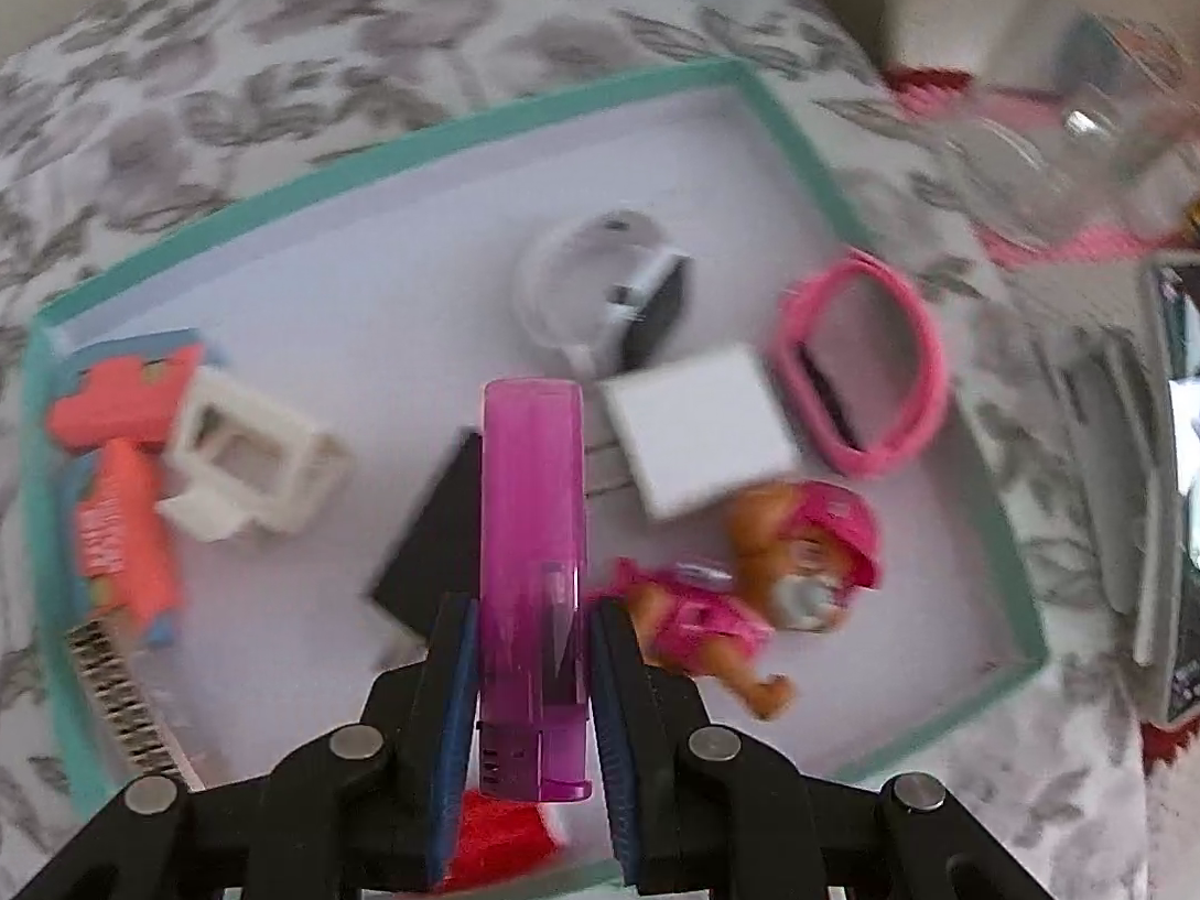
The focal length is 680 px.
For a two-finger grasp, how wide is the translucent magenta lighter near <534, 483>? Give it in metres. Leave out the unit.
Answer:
0.018
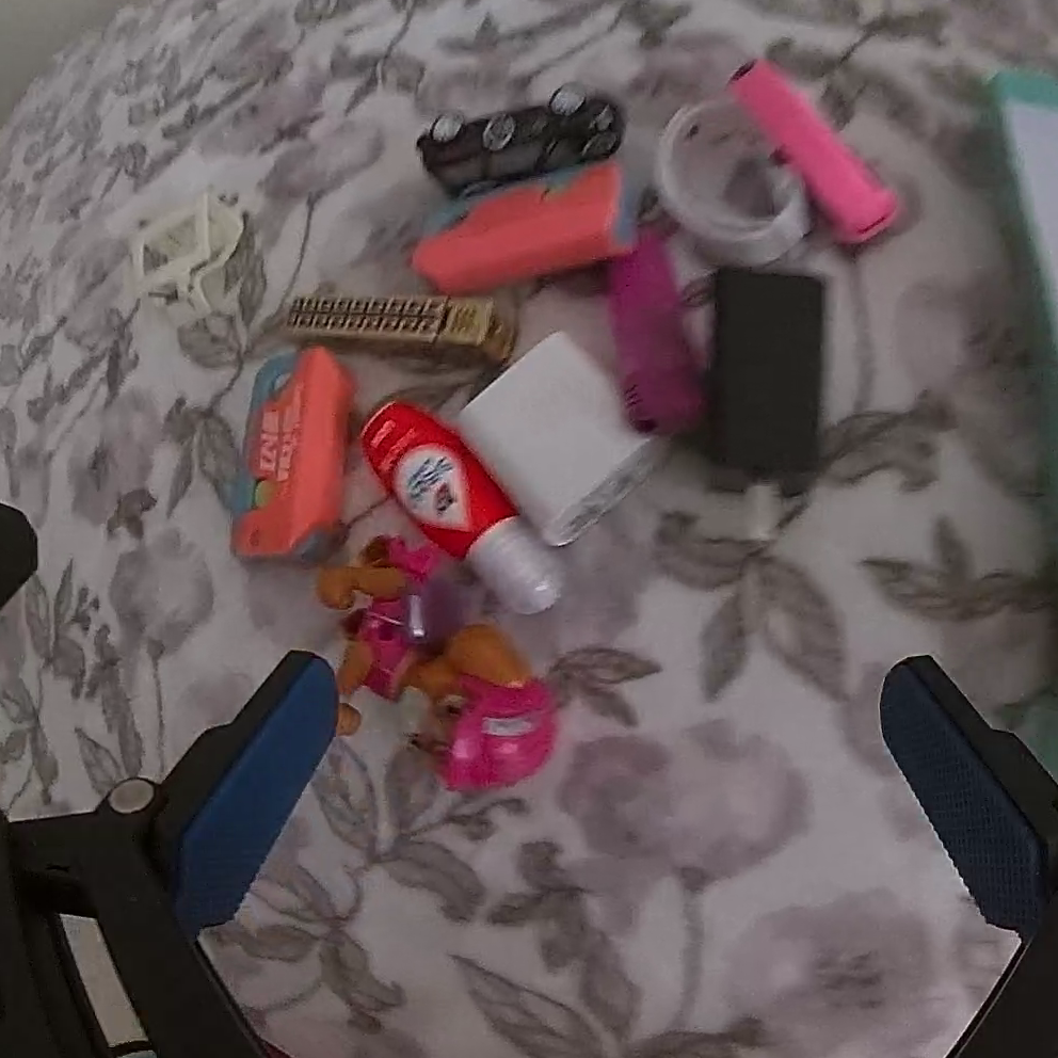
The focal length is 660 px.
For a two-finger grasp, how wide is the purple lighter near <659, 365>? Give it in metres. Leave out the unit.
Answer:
0.019
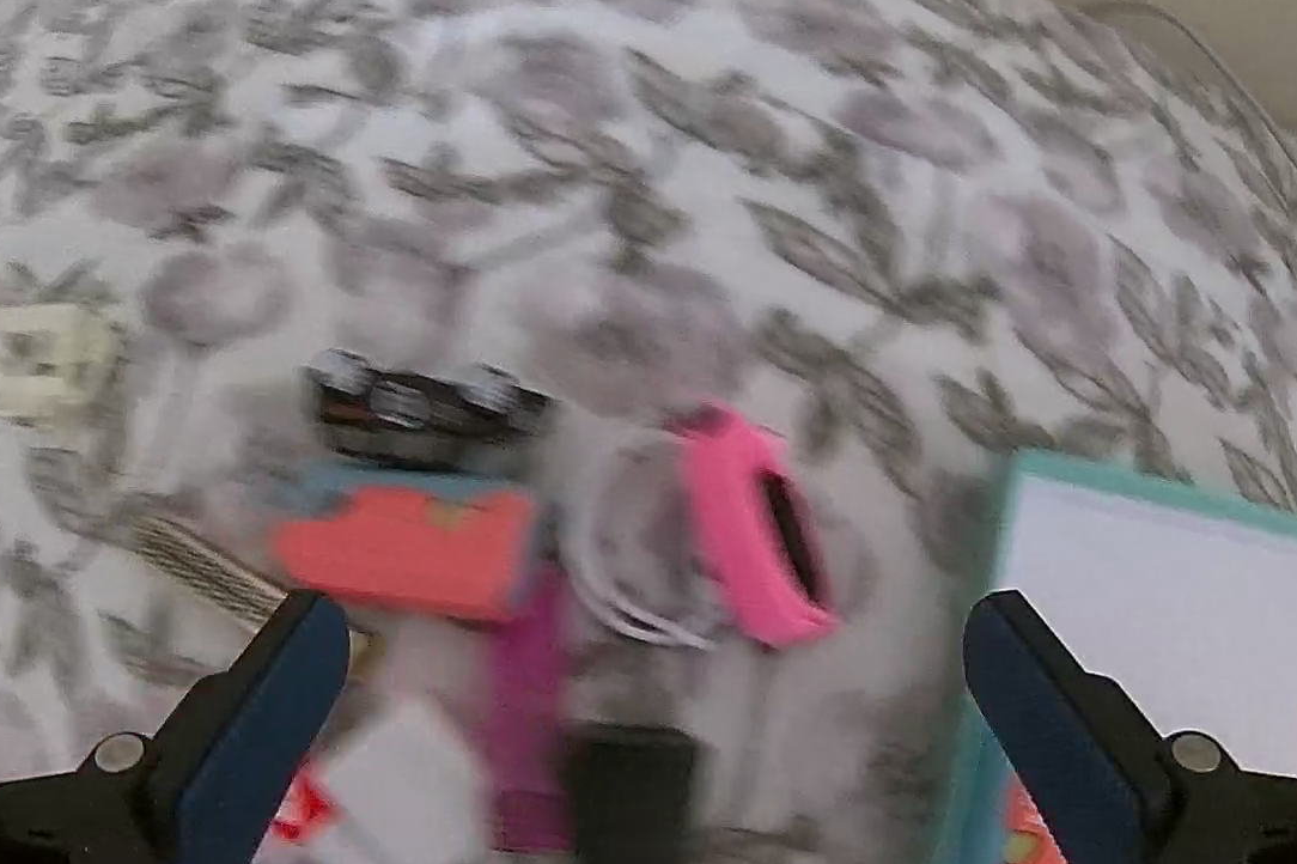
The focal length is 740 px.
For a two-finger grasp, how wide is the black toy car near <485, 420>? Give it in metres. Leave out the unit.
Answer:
0.027
